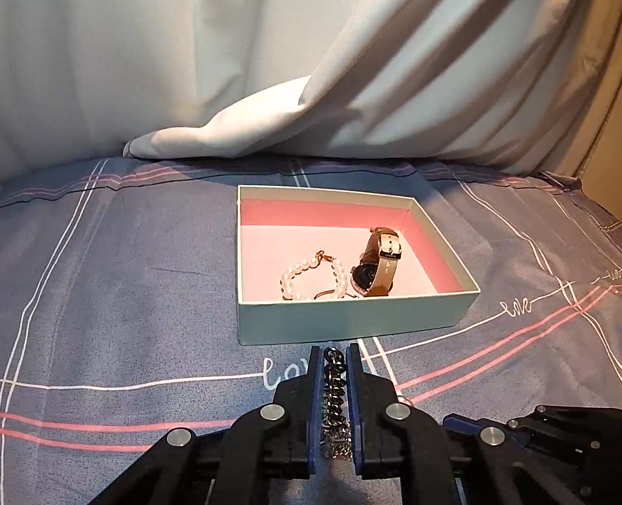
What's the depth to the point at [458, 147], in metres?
around 0.495 metres
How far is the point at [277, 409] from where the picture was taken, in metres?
around 0.077 metres
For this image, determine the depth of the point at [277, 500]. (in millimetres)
around 128 millimetres
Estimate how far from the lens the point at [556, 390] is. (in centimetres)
around 19.4 centimetres
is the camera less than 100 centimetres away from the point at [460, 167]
yep
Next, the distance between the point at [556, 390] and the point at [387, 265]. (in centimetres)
around 20.7 centimetres
